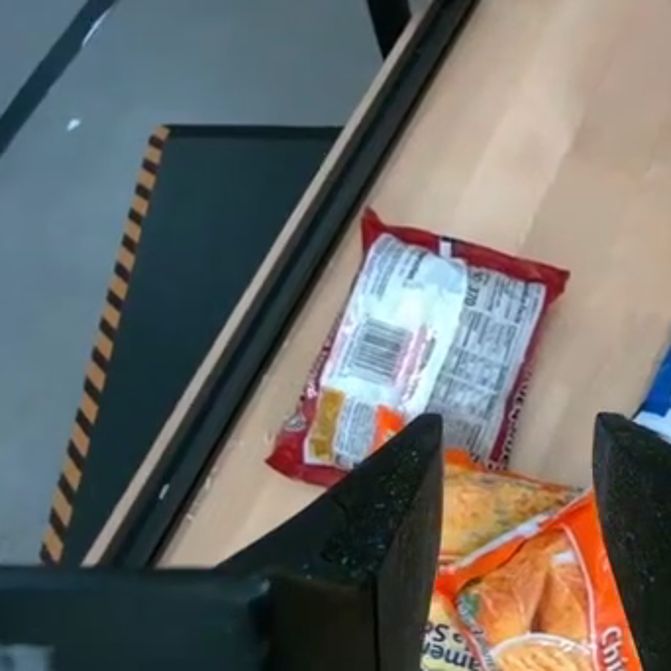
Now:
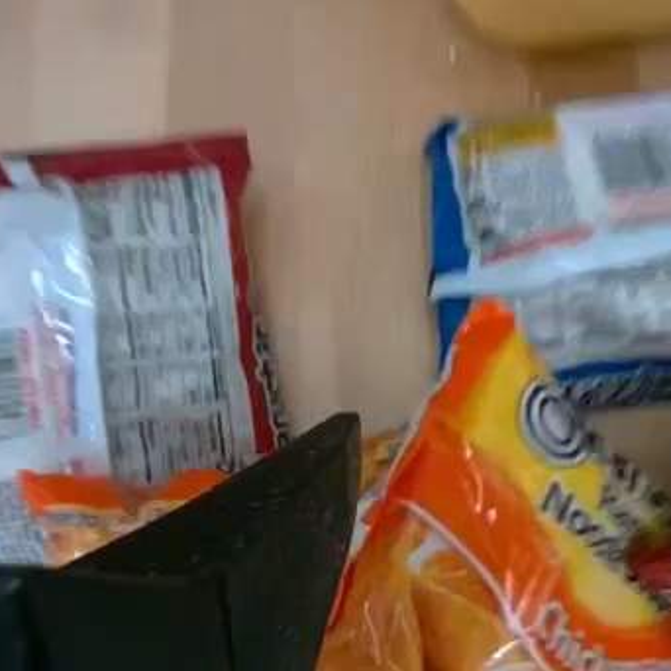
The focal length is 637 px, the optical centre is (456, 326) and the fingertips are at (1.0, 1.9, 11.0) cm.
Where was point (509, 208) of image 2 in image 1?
out of view
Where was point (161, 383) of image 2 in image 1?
[460, 394]
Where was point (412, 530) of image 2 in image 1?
[562, 543]
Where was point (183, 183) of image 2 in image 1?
[523, 289]
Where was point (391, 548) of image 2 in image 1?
[547, 545]
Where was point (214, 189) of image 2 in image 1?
[538, 299]
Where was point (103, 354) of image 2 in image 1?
[443, 365]
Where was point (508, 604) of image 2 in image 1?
[593, 612]
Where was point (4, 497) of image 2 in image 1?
[363, 413]
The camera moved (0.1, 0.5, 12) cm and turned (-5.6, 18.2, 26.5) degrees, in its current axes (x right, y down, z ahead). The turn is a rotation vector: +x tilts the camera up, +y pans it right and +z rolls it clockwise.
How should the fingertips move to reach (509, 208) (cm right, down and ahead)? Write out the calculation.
Same point in image 1: out of view, so can't triangulate
Estimated depth ≈ 20.9 cm
Right of the camera = (x - centre x) · depth / focal length = (509 - 456) · 20.9 / 637 = 1.7 cm
Down from the camera = (y - centre y) · depth / focal length = (208 - 326) · 20.9 / 637 = -3.9 cm
From the fingertips = (right, down, depth) - fingertips = (1.7, -3.9, 20.9) - (1.0, 1.9, 11.0) = (0.7, -5.8, 9.9) cm
Between the fingers? no
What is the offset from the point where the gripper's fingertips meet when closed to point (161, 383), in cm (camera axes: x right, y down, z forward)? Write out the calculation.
Same point in image 1: (460, 394)
Lens distortion: small
Corrected for the turn = (460, 394) rotated by (5.6, -18.2, -26.5) degrees = (276, 373)
Disparity in x = 276 - 161 = 115 px
Pixels from centre = 276 - 456 = -180 px
Depth = (focal length · move right - pixels from centre · move ahead) / disparity = (637 · 0.1 - (-180) · 12) / 115 = (63.7 - (-2160)) / 115 = 2223.7 / 115 = 19.3 cm
Right of the camera = (x - centre x) · depth / focal length = (161 - 456) · 19.3 / 637 = -8.9 cm
Down from the camera = (y - centre y) · depth / focal length = (383 - 326) · 19.3 / 637 = 1.7 cm
From the fingertips = (right, down, depth) - fingertips = (-8.9, 1.7, 19.3) - (1.0, 1.9, 11.0) = (-9.9, -0.2, 8.3) cm
Between the fingers? no
